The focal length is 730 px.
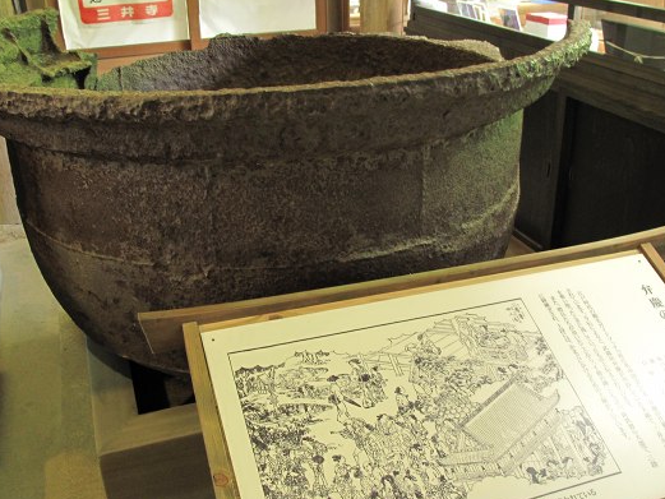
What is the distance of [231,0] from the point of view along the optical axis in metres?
3.82

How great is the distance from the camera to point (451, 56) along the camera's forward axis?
213 cm

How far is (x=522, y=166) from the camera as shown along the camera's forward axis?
323cm

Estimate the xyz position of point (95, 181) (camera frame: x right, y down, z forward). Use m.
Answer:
(-0.45, -0.13, 1.39)

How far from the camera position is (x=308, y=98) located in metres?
1.16

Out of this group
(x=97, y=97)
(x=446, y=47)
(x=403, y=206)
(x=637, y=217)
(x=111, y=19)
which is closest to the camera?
(x=97, y=97)

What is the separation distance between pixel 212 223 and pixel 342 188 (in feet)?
0.83

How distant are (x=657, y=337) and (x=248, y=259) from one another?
762 millimetres

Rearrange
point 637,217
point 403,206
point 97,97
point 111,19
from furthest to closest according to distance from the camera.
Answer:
point 111,19 → point 637,217 → point 403,206 → point 97,97

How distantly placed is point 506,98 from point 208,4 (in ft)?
9.10

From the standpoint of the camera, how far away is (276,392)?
45.1 inches

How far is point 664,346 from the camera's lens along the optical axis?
129 centimetres

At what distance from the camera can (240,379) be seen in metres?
1.15

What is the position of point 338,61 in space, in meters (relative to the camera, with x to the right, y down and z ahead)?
(0.02, -0.63, 2.44)

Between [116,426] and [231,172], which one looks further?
[116,426]

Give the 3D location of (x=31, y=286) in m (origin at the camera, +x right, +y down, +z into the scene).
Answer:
(-1.32, 0.16, 3.17)

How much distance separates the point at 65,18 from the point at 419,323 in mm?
2969

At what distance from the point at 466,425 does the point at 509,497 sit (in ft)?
0.41

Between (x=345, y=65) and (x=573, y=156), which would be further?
(x=573, y=156)

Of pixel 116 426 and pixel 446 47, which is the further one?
pixel 446 47

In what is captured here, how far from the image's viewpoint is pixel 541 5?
4.41 m

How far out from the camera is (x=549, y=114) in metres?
2.94

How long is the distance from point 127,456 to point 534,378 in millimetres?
886
